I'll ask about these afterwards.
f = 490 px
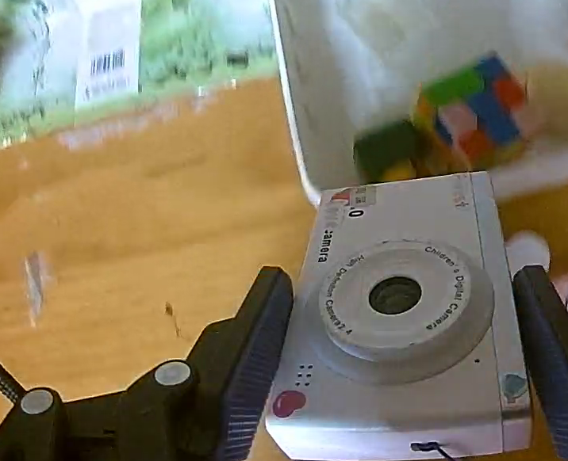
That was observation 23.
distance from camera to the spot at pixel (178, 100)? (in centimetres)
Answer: roughly 33.8cm
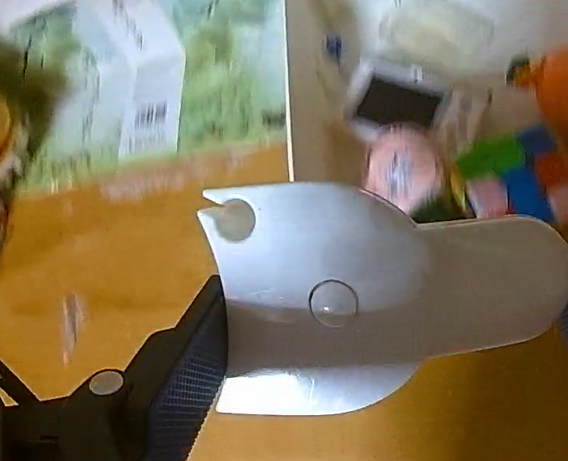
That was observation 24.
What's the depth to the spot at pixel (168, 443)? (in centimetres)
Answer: roughly 8.1cm
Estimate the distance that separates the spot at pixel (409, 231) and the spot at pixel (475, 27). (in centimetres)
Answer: roughly 27.7cm
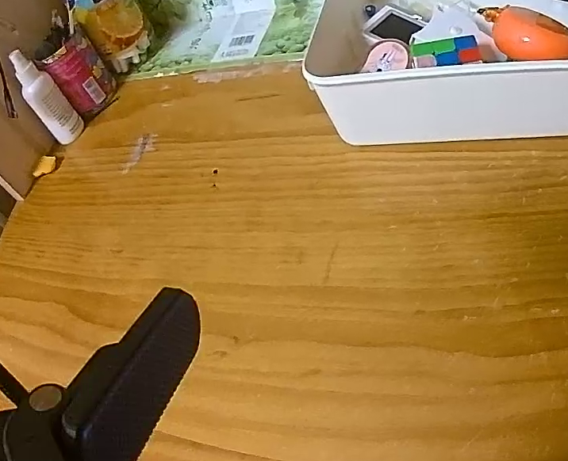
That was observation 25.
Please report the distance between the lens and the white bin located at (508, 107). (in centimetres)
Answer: roughly 31.4cm
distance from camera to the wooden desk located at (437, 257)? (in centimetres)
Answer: roughly 32.5cm
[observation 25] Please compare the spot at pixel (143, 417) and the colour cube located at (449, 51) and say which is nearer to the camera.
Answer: the spot at pixel (143, 417)
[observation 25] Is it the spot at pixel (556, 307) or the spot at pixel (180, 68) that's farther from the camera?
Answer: the spot at pixel (180, 68)
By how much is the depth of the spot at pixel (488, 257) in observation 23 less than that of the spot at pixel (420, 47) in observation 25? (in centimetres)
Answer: 24.9cm
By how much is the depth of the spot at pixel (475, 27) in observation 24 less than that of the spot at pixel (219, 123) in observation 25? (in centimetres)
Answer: 17.2cm
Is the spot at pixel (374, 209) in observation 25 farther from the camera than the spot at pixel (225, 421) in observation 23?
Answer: yes
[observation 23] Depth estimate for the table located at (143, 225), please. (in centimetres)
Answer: roughly 32.2cm
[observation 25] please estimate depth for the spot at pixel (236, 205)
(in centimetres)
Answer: roughly 41.5cm
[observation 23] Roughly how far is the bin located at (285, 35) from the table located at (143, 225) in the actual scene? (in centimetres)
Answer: roughly 15.7cm
